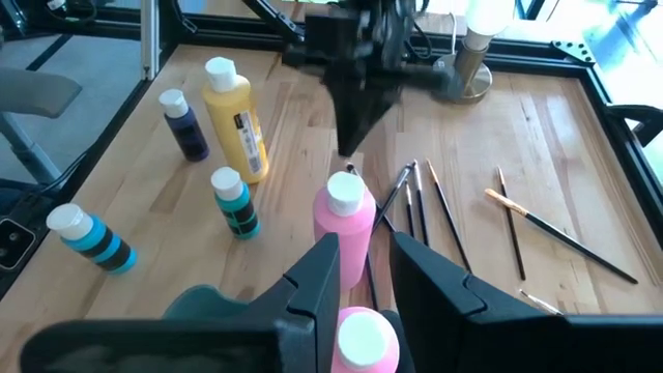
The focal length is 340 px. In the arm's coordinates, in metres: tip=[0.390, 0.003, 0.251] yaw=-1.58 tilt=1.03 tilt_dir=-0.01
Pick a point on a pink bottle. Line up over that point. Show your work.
Pink bottle: pixel (344, 205)
Where the gripper would land: (358, 327)
Gap right in the image ≈ -0.007 m
Gap up in the image ≈ 0.085 m
Image right, in the arm's axes = (cos(yaw), sin(yaw)) = (cos(-1.58), sin(-1.58)) = (-0.009, -1.000)
Image up, in the arm's axes = (-sin(yaw), cos(yaw)) = (1.000, -0.009)
Move = gap right · image right + gap up · image up = -0.007 · (-0.009, -1.000) + 0.085 · (1.000, -0.009) = (0.085, 0.006) m
Goal = tip + move = (0.390, 0.003) + (0.085, 0.006) = (0.475, 0.009) m
Distance to move = √(0.085² + 0.006²) = 0.085 m
Lined up before the move (within 0.02 m)? 0.085 ≥ 0.02, so no
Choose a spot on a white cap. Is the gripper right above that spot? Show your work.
White cap: pixel (69, 222)
Where the gripper would land: (358, 327)
Gap right in the image ≈ -0.246 m
Gap up in the image ≈ 0.103 m
Image right, in the arm's axes = (cos(yaw), sin(yaw)) = (cos(-1.58), sin(-1.58)) = (-0.009, -1.000)
Image up, in the arm's axes = (-sin(yaw), cos(yaw)) = (1.000, -0.009)
Move = gap right · image right + gap up · image up = -0.246 · (-0.009, -1.000) + 0.103 · (1.000, -0.009) = (0.105, 0.245) m
Goal = tip + move = (0.390, 0.003) + (0.105, 0.245) = (0.495, 0.248) m
Distance to move = √(0.105² + 0.245²) = 0.267 m
Lined up (within 0.02 m)? 0.267 ≥ 0.02, so no
